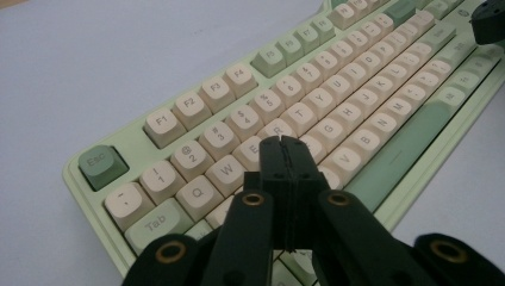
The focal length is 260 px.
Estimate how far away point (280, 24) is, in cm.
26.4
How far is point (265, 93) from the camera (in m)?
0.160
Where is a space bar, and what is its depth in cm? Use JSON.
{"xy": [374, 181], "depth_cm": 13.6}
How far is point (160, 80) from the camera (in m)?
0.217
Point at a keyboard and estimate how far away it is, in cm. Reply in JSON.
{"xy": [374, 82], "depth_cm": 17.6}
